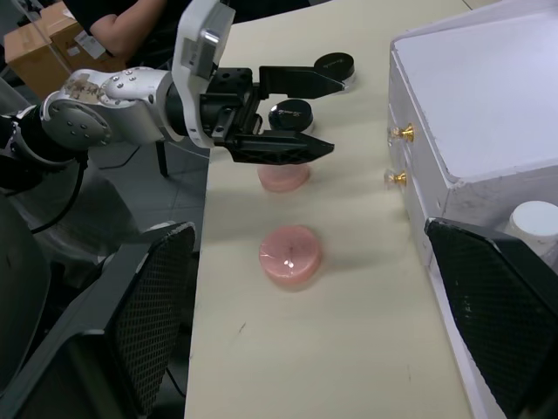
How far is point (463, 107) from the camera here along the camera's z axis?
0.22 meters

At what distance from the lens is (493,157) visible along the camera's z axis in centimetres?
18.9

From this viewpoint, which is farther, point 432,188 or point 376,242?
point 376,242

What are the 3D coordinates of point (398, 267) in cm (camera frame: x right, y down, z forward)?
(10.0, 5.2, 28.8)

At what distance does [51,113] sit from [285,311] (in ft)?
0.86

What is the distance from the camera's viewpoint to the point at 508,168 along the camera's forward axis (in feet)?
0.60

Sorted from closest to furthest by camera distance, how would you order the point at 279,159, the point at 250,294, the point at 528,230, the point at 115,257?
the point at 115,257 < the point at 528,230 < the point at 279,159 < the point at 250,294

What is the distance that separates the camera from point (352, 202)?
1.100ft

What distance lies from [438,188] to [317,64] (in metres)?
0.30

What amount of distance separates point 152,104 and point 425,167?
21.3cm

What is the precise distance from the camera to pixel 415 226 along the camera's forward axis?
11.14 inches

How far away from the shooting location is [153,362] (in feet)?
0.23

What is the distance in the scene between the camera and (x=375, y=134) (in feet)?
1.25

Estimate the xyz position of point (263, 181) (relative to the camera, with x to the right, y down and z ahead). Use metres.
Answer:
(-0.017, -0.027, 0.369)

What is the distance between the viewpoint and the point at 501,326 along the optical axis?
0.07 metres

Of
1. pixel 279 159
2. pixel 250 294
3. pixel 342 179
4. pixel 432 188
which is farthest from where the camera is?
pixel 342 179

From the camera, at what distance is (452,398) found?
22.5 centimetres

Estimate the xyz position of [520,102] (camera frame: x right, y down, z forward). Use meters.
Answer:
(0.149, -0.064, 0.209)

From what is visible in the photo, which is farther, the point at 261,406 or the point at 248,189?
the point at 248,189

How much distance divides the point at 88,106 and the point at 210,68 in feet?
0.40

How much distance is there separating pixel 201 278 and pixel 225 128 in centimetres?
14.6

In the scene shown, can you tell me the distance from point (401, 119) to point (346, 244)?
117mm
